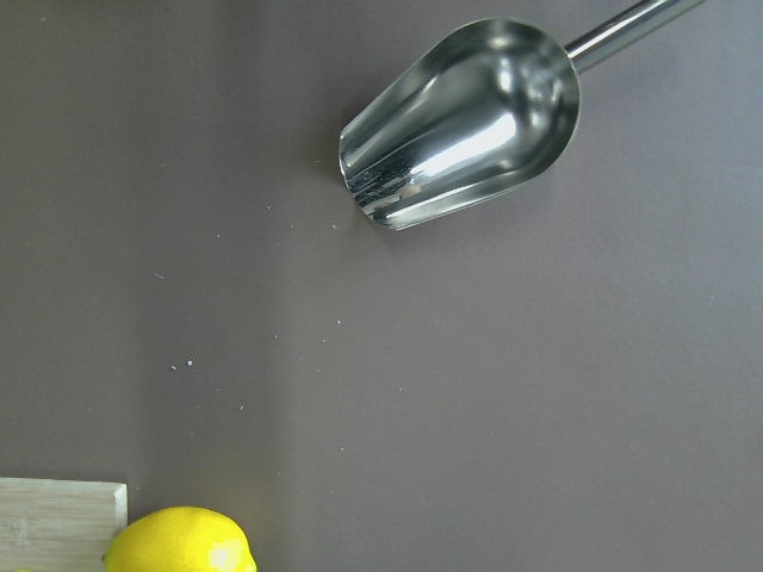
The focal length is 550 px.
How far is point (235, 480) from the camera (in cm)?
37.6
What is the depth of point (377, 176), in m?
0.35
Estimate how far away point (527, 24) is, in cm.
30.9
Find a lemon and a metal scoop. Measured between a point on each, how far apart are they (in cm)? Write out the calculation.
Lemon: at (179, 539), depth ≈ 33.2 cm
Metal scoop: at (478, 118), depth ≈ 33.2 cm
Difference across the image ≈ 31.2 cm
Depth difference = 33.2 - 33.2 = 0.0 cm
Distance = √(difference across the image² + depth difference²) = √(31.2² + 0.0²) = 31.2 cm
